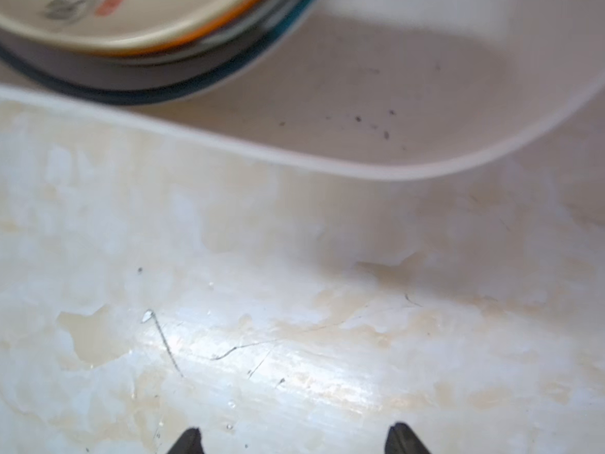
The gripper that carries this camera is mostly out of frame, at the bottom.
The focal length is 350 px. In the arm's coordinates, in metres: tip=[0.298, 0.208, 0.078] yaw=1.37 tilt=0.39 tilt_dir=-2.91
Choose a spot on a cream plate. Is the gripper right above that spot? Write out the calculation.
Cream plate: pixel (114, 2)
Going straight down, the gripper lands at: (316, 348)
Offset right in the image ≈ -0.057 m
Offset up in the image ≈ 0.119 m
Image right, in the arm's axes = (cos(yaw), sin(yaw)) = (cos(1.37), sin(1.37)) = (0.199, 0.980)
Image up, in the arm's axes = (-sin(yaw), cos(yaw)) = (-0.980, 0.199)
Move = offset right × image right + offset up × image up = -0.057 × (0.199, 0.980) + 0.119 × (-0.980, 0.199) = (-0.128, -0.032) m
Goal = tip + move = (0.298, 0.208) + (-0.128, -0.032) = (0.170, 0.176) m
Length of the move = √((-0.128)² + (-0.032)²) = 0.132 m
Lined up (within 0.02 m)? 0.132 ≥ 0.02, so no
